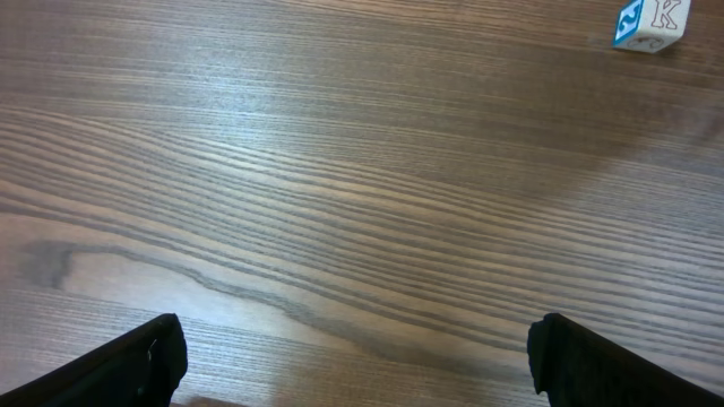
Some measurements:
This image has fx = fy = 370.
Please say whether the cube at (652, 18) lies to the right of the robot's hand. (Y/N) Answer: Y
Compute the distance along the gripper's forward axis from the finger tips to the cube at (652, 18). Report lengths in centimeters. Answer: 21.0 centimeters
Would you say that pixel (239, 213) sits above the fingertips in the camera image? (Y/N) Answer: Y
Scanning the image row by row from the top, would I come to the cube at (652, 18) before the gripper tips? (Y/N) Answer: Y
